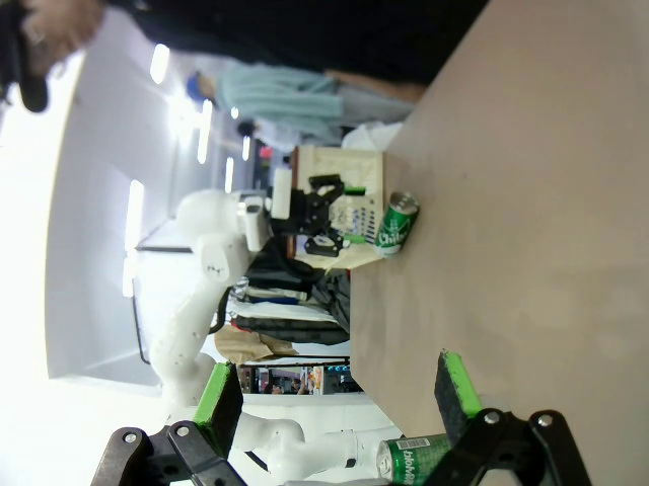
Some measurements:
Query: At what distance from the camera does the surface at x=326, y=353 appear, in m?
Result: 2.26
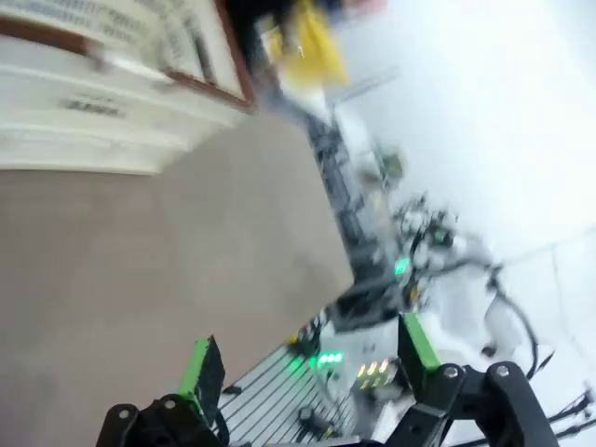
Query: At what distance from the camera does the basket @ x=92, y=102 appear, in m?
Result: 0.25
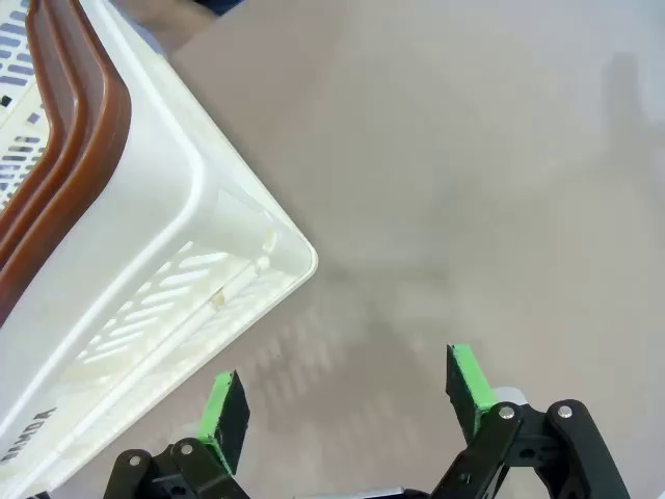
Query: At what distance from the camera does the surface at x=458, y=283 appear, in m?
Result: 0.24
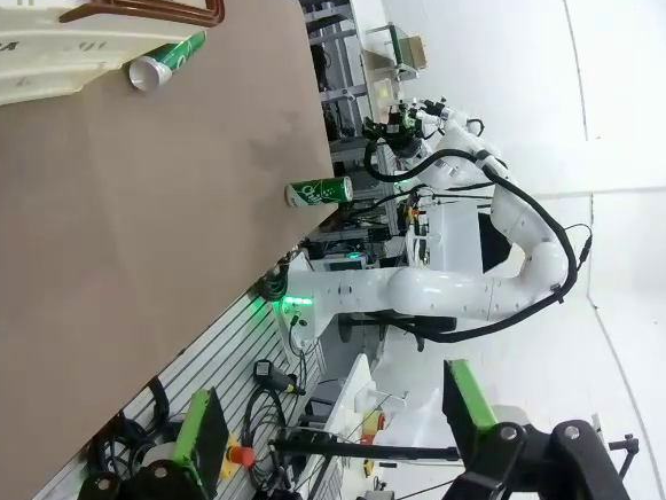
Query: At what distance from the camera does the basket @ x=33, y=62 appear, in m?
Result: 0.23
